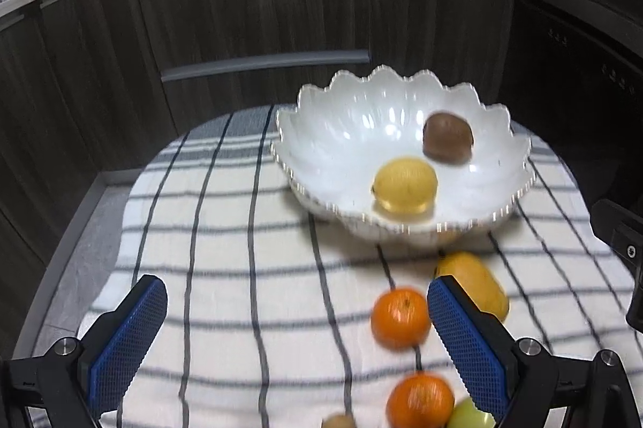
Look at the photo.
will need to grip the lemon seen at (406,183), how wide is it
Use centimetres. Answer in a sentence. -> A gripper closing on the lemon seen at (406,183) needs an opening of about 6.1 centimetres.
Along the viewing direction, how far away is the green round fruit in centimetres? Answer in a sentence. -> The depth at the green round fruit is 14.0 centimetres.
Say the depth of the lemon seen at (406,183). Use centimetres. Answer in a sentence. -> From where the picture was taken, the lemon seen at (406,183) is about 28.2 centimetres away.
